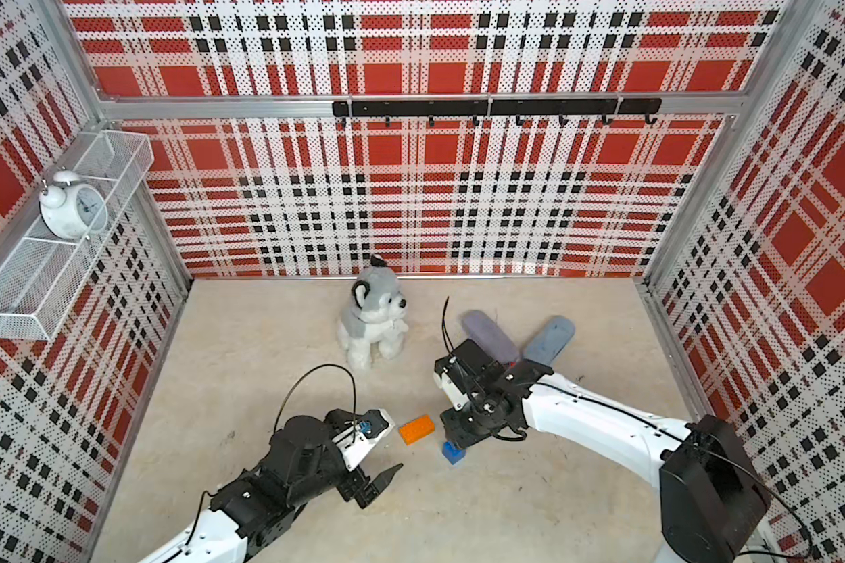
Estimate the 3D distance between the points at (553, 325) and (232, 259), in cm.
79.2
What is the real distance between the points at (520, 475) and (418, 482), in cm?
18.9
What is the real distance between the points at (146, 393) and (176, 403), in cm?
11.1
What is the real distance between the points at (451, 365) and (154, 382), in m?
0.710
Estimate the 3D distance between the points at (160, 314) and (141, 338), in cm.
10.7
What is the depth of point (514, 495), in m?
0.898
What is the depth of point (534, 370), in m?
0.641
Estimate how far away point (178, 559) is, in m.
0.507
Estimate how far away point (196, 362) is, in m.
1.085
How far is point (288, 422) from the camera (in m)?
0.626
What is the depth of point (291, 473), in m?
0.608
